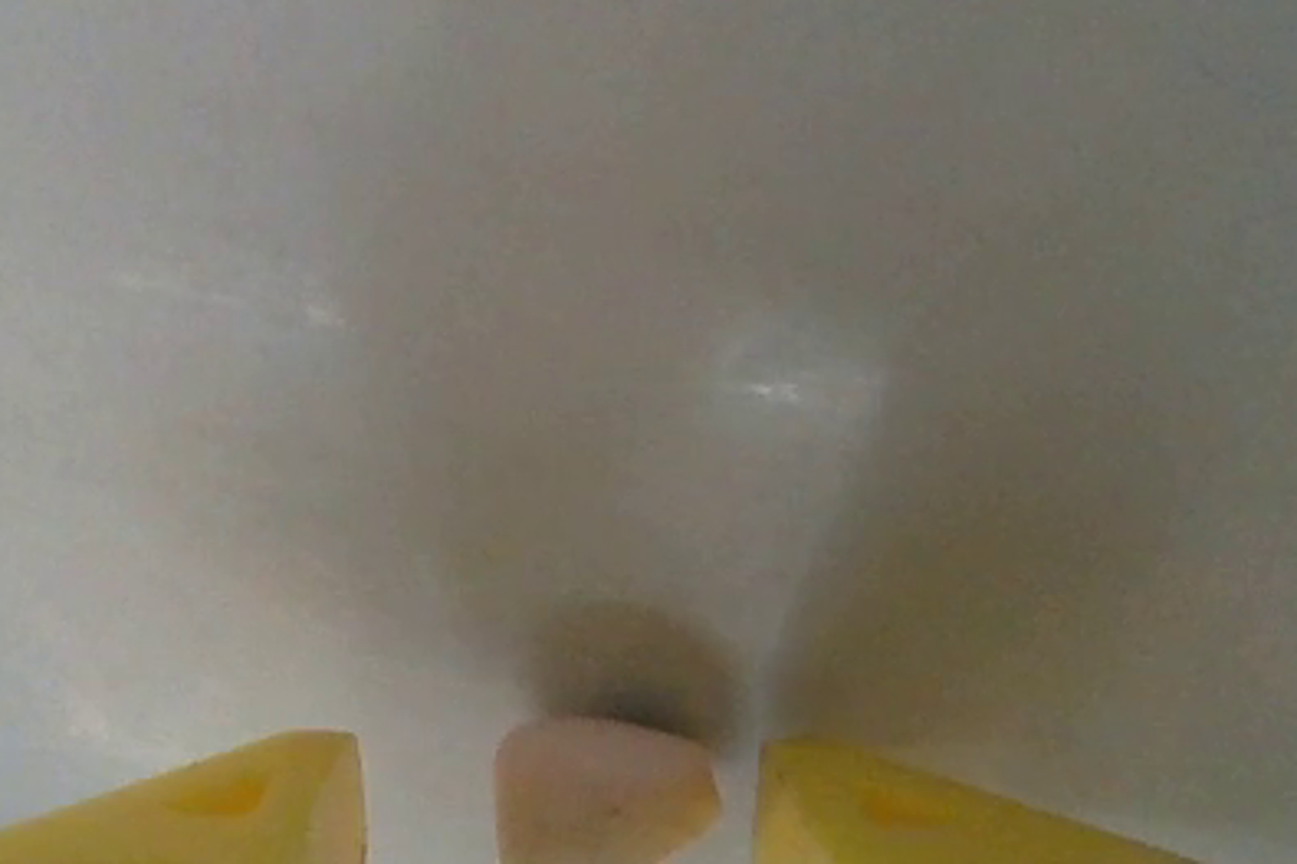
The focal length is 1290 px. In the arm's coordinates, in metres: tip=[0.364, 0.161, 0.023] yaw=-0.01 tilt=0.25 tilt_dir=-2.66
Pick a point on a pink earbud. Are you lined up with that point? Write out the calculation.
Pink earbud: at (599, 829)
Spot straight below the gripper: (560, 794)
Gap right in the picture ~ 0.004 m
Gap up in the picture ~ 0.002 m
Picture right, in the arm's axes = (cos(yaw), sin(yaw)) = (cos(-0.01), sin(-0.01)) = (1.000, -0.010)
Picture up, in the arm's axes = (-sin(yaw), cos(yaw)) = (0.010, 1.000)
Move = gap right * picture right + gap up * picture up = 0.004 * (1.000, -0.010) + 0.002 * (0.010, 1.000) = (0.004, 0.002) m
New position = tip + move = (0.364, 0.161) + (0.004, 0.002) = (0.368, 0.163) m
Distance to move = sqrt(0.004**2 + 0.002**2) = 0.004 m
Lined up (within 0.02 m)? 0.004 < 0.02, so yes
